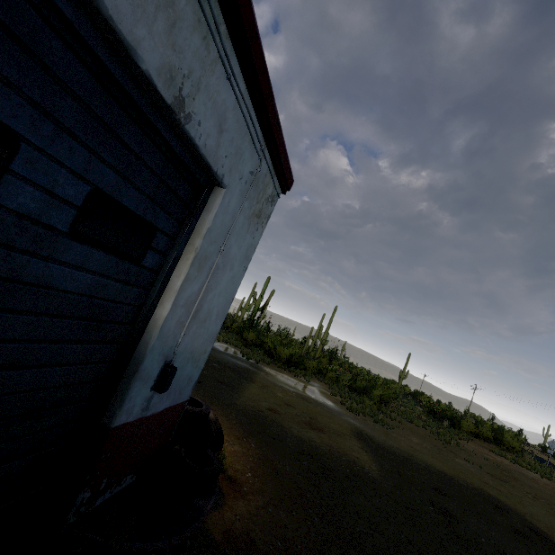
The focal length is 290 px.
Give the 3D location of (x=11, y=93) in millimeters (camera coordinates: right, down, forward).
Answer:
(-1158, -801, 1281)

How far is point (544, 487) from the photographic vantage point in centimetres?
1582

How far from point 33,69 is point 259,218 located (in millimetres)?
2674

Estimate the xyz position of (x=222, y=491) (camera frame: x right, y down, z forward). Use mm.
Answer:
(-727, 2865, 3808)

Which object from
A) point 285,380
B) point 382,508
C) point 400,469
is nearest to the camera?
point 382,508

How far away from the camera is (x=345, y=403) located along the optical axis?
1618cm

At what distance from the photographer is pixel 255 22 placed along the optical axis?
2.24m

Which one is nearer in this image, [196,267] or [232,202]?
[196,267]

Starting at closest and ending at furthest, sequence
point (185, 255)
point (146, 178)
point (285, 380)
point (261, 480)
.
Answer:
1. point (146, 178)
2. point (185, 255)
3. point (261, 480)
4. point (285, 380)

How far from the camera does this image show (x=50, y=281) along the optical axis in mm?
1729

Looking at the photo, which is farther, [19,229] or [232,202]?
[232,202]

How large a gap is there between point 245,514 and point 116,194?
12.9 feet

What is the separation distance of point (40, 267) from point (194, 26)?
1735 millimetres

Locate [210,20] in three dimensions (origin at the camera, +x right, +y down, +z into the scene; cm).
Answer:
(-44, -169, 193)

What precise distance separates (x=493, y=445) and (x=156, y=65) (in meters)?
34.2

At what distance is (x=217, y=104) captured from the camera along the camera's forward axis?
2285 millimetres

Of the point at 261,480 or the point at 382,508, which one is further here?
the point at 382,508

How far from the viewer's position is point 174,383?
3.28 meters

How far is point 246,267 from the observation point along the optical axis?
158 inches

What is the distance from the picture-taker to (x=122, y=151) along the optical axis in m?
1.87

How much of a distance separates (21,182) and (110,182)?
494mm

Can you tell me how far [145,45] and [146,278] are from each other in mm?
1602

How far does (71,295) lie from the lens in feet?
6.19
